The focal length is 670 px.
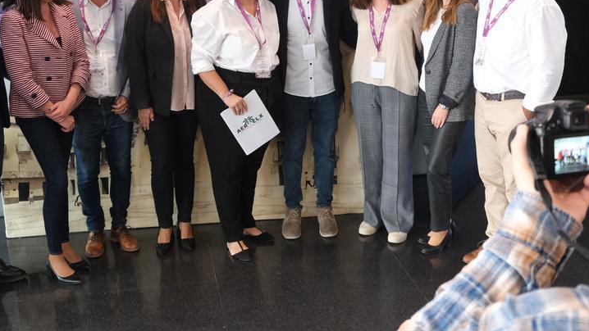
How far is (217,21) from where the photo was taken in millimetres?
3379

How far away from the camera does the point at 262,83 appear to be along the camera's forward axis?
3550mm

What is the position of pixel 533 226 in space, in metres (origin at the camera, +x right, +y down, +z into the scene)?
(0.33, 0.08, 0.92)

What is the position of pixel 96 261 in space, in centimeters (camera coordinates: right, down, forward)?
(-110, 53, 378)

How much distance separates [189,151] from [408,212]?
4.29 feet

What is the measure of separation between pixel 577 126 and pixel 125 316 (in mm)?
2601

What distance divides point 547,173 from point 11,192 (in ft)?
12.3

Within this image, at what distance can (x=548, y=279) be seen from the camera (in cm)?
91

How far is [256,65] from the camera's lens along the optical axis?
3.49m

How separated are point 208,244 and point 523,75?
200 cm

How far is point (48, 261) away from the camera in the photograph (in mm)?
3755

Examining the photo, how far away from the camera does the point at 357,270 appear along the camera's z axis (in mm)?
3574

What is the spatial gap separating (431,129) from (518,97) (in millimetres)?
584

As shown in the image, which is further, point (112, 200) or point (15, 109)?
point (112, 200)

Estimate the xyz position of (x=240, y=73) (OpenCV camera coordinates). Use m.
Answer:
(-0.28, -0.49, 3.48)

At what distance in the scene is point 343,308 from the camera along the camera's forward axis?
3196mm

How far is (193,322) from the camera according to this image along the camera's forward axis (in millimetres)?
3112

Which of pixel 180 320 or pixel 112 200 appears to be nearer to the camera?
pixel 180 320

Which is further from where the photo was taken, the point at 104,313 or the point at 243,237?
the point at 243,237

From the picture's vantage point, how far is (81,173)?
3.77m

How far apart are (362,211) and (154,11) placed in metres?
1.86
